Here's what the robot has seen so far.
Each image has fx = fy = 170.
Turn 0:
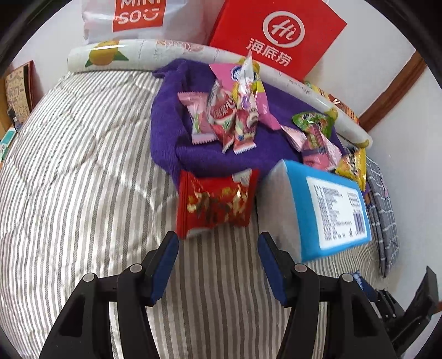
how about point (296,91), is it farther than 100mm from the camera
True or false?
True.
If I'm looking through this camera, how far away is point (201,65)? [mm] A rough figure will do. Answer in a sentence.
From the viewpoint of this photo, point (201,65) is 217mm away.
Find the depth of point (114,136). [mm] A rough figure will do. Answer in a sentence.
The distance from the camera to point (114,136) comes out to 156mm.
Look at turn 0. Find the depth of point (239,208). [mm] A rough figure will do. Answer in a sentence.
Relative to the camera, point (239,208) sits at a depth of 136mm.
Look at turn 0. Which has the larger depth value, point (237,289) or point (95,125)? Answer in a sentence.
Between point (95,125) and point (237,289), the one that lies farther from the camera is point (95,125).
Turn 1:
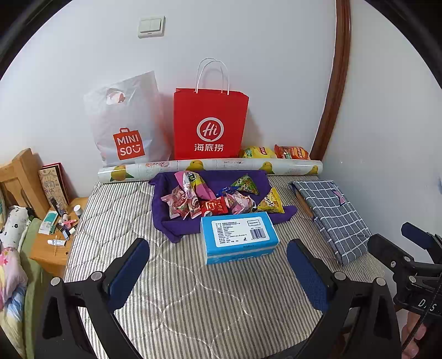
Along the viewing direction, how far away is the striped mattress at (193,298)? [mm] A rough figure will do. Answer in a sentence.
From where the picture was taken, the striped mattress at (193,298) is about 275mm away.
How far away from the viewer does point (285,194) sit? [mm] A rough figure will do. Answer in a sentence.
From where the picture was taken, point (285,194) is about 556mm away.
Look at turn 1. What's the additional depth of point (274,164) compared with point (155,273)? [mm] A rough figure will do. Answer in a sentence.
With point (155,273) set to zero depth, point (274,164) sits at 282mm.
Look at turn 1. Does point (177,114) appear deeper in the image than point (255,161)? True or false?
False.
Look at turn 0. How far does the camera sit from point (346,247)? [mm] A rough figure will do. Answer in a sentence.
From where the picture was taken, point (346,247) is about 124mm away.
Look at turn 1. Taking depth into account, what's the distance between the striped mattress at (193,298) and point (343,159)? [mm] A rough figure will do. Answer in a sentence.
distance from the striped mattress at (193,298) to point (343,159) is roughly 817mm
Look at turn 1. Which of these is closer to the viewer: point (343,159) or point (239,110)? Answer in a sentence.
Between point (343,159) and point (239,110), the lens is nearest to point (239,110).
